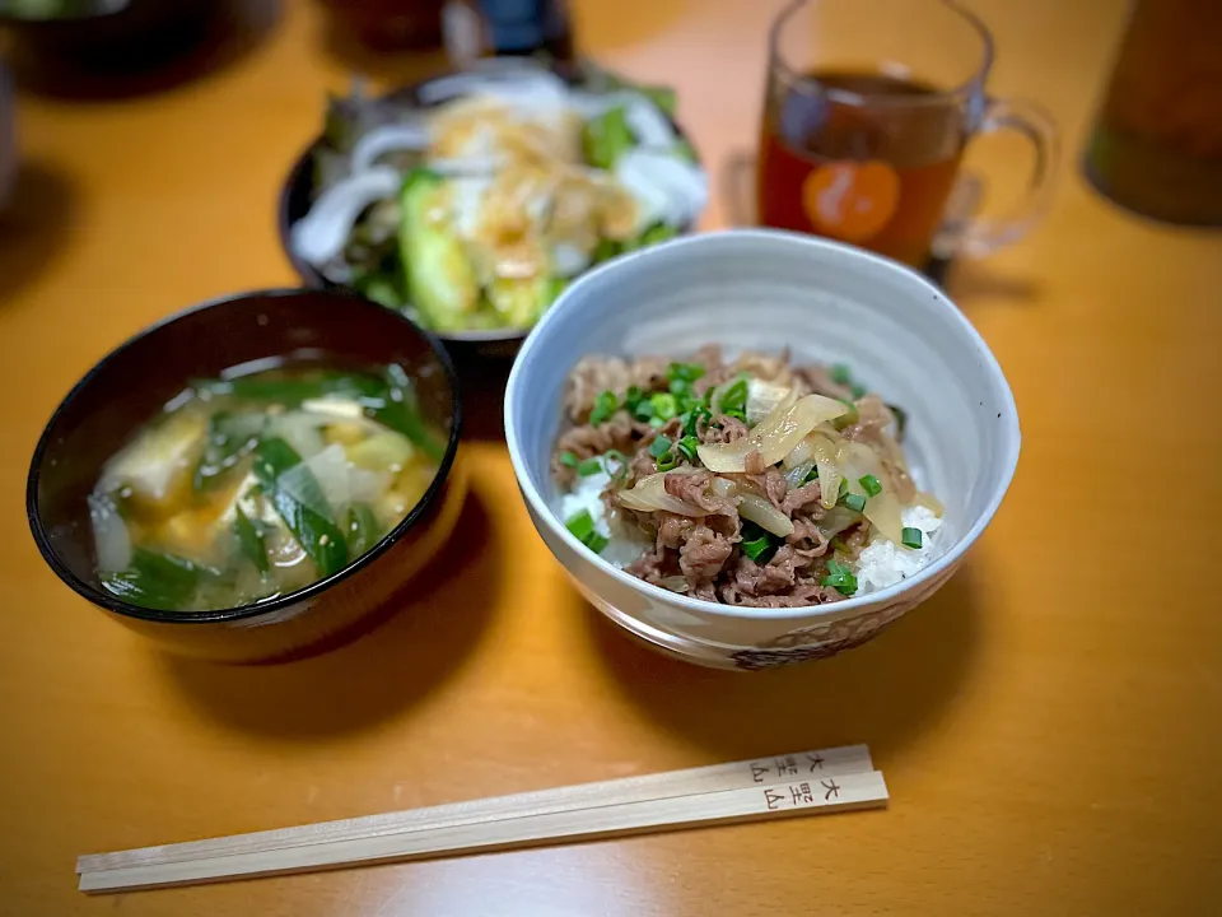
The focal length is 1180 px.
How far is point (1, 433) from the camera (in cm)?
41.6
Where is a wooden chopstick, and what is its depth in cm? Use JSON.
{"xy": [513, 834], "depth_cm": 31.0}
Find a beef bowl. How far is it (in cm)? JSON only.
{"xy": [758, 445], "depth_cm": 31.1}
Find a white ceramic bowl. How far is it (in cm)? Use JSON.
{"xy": [815, 330], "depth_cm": 36.9}
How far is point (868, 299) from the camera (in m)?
0.352
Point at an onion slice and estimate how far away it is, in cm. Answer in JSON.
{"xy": [773, 434], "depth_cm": 31.3}
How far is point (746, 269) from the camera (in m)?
0.363
